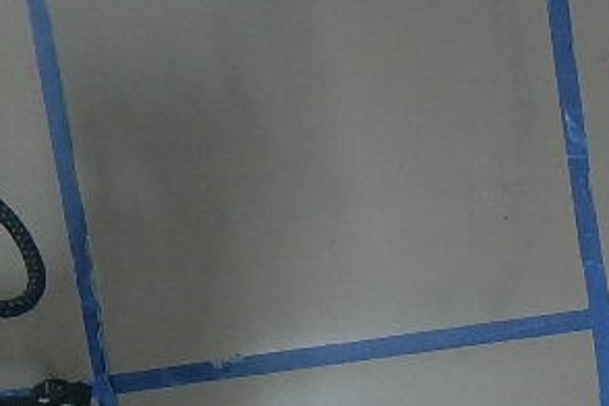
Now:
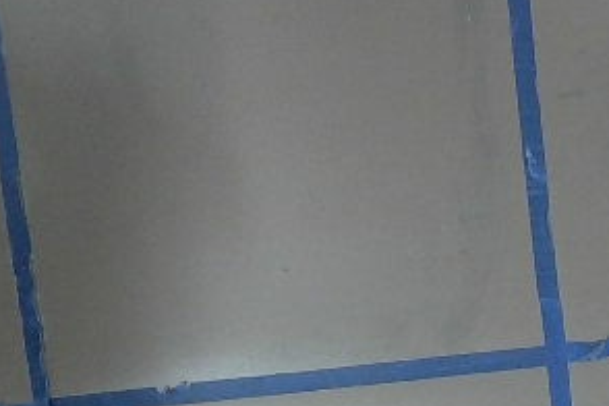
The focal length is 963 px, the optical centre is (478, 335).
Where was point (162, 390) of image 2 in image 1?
[217, 364]
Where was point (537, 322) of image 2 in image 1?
[581, 285]
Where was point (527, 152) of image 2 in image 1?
[565, 117]
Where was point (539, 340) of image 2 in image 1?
[583, 303]
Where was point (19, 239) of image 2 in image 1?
[75, 221]
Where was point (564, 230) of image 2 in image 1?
[605, 194]
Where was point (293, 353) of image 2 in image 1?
[341, 324]
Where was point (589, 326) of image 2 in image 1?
out of view
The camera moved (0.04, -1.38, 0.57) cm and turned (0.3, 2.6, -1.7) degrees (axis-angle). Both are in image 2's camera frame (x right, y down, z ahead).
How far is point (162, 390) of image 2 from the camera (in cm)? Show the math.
Same point in image 1: (217, 364)
Lens distortion: small
With the camera's turn undone = (217, 364) rotated by (-0.3, -2.6, 1.7) degrees = (169, 361)
Disparity in y = 361 - 390 = -29 px
Pixels from centre = 361 - 335 = 26 px
Depth = (focal length * move down - pixels from centre * move ahead) / disparity = (963 * (-1.38) - 26 * 0.57) / (-29) = (-1328.94 - 14.82) / (-29) = -1343.76 / (-29) = 46.3 cm
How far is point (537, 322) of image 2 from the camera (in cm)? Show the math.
Same point in image 1: (581, 285)
Lens distortion: small
With the camera's turn undone = (581, 285) rotated by (-0.3, -2.6, 1.7) degrees = (538, 293)
Disparity in y = 293 - 322 = -29 px
Pixels from centre = 293 - 335 = -42 px
Depth = (focal length * move down - pixels from centre * move ahead) / disparity = (963 * (-1.38) - (-42) * 0.57) / (-29) = (-1328.94 - (-23.94)) / (-29) = -1305 / (-29) = 45.0 cm
